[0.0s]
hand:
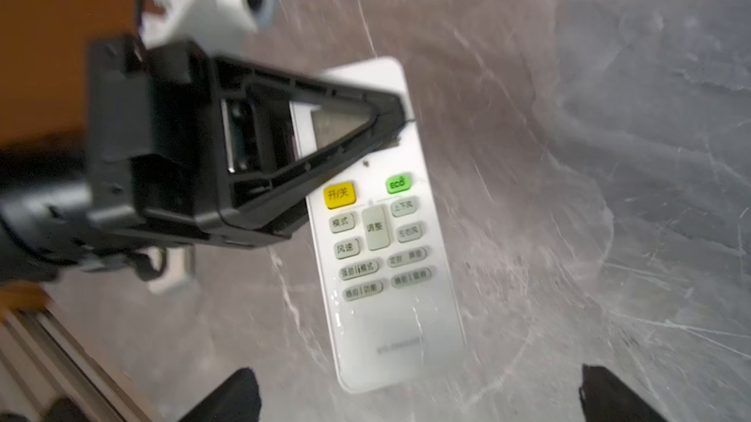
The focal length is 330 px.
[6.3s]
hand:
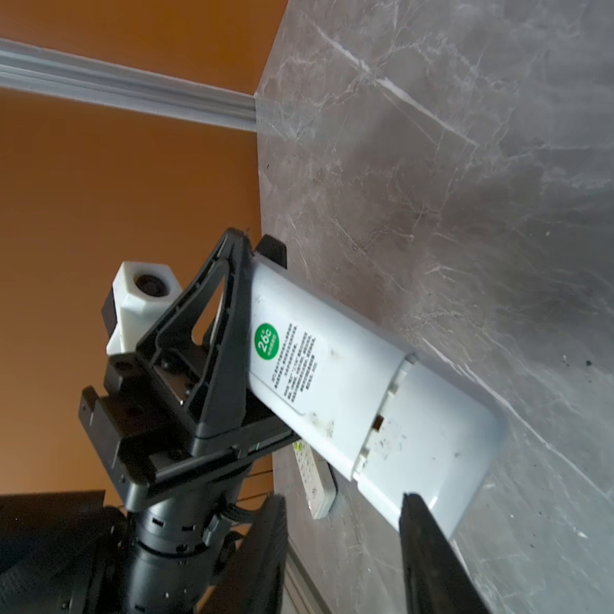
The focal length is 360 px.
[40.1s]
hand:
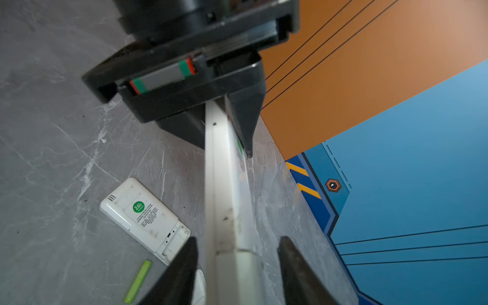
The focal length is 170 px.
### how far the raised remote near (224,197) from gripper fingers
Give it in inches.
1.3 in.

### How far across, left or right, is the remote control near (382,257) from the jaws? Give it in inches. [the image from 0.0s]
Left 0.5 in.

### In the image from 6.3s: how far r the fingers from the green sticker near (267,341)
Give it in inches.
3.1 in.

